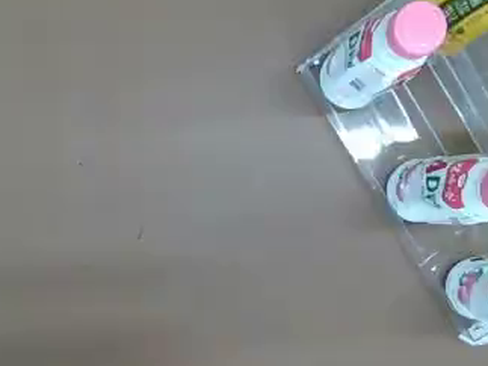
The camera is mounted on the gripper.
Estimate the pink cap located at (417,26)'s real width, not how big it looks in the image. 4.1 cm
